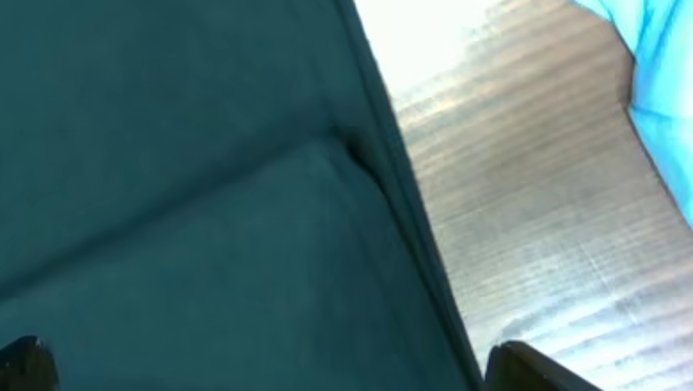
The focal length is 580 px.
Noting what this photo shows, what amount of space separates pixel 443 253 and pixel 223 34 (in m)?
0.135

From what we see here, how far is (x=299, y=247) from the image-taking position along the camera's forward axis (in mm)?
265

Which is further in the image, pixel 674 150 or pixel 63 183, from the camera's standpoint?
pixel 63 183

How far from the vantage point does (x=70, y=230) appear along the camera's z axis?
28.2cm

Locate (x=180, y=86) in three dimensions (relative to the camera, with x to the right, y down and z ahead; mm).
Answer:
(-76, -50, 253)

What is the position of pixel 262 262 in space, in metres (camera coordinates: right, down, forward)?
(-0.040, 0.031, 0.270)

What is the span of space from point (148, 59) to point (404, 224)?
137mm

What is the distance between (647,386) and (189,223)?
209 mm

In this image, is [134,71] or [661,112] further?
[134,71]

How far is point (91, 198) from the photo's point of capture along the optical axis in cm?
27.5

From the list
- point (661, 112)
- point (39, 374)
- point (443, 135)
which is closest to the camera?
point (39, 374)

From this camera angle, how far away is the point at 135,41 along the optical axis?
251mm

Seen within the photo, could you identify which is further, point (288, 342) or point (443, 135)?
point (288, 342)

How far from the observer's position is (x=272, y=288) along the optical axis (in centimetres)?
27.3

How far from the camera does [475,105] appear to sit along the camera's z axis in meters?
0.238

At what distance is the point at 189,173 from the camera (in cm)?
26.4

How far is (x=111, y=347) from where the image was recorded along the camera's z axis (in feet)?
0.969

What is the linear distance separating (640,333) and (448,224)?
0.286ft

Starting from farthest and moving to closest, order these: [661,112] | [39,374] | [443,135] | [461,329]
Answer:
[461,329] → [443,135] → [661,112] → [39,374]

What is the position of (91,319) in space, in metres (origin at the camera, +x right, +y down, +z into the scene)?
(-0.134, 0.065, 0.293)

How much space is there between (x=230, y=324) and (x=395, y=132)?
123mm

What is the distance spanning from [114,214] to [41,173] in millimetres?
45

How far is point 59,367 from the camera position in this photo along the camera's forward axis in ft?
0.995
